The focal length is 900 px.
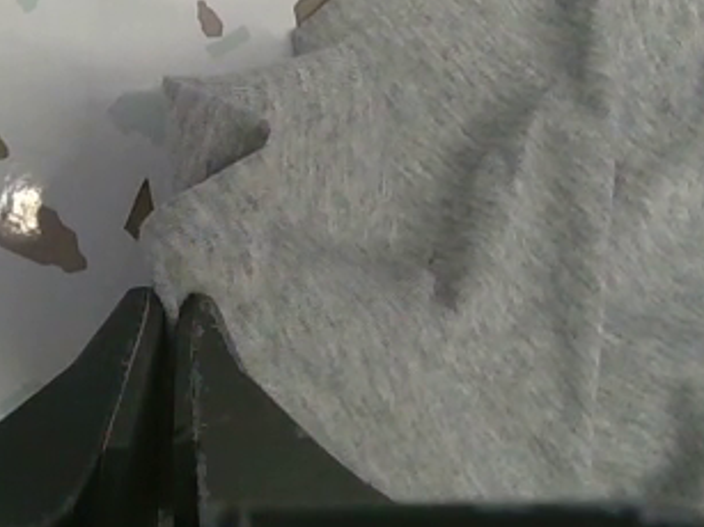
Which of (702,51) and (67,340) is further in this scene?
(702,51)

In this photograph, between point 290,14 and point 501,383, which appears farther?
point 501,383

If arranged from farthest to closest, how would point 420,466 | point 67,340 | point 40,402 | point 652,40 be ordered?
1. point 652,40
2. point 420,466
3. point 67,340
4. point 40,402

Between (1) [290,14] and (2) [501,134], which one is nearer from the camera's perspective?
(1) [290,14]

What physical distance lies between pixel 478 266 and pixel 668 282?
2.43 inches

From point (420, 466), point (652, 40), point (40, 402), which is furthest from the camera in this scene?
point (652, 40)

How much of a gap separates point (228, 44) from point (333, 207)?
43 mm

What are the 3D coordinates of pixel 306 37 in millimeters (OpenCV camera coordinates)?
(-10, -51, 200)

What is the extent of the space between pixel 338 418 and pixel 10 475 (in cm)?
12.9

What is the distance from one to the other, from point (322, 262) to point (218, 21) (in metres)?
0.057

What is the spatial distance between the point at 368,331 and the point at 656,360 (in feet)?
0.275

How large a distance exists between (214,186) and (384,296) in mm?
50

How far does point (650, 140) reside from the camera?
24.0 centimetres

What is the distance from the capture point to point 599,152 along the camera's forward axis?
0.744 ft

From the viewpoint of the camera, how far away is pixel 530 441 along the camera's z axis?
229 millimetres

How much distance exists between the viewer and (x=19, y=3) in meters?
0.170

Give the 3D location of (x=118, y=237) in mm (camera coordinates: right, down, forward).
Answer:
(-50, -5, 186)

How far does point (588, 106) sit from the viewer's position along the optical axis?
0.745ft

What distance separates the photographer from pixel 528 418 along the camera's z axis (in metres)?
0.228

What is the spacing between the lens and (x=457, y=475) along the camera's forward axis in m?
0.219

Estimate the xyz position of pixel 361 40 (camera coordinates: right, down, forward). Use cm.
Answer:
(0.2, -5.1, 20.4)

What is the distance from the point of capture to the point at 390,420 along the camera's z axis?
208 millimetres

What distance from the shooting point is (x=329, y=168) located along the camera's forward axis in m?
0.198
